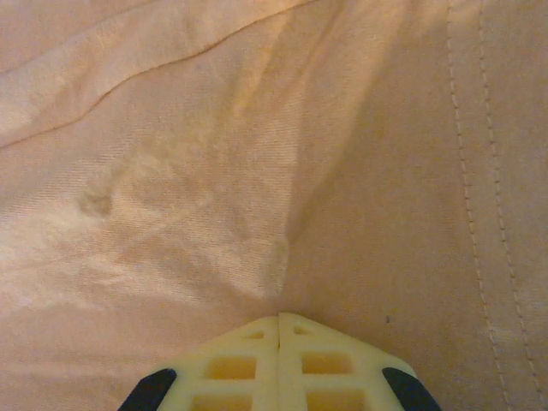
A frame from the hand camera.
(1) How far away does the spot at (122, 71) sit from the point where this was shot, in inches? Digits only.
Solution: 3.9
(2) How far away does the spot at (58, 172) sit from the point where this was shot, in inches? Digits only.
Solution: 4.0
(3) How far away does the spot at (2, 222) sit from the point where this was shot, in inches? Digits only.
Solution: 4.1
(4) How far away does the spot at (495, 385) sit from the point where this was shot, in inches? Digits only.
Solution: 3.4
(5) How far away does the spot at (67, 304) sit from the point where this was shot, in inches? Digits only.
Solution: 4.4
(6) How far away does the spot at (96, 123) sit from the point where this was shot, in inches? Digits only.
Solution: 4.0
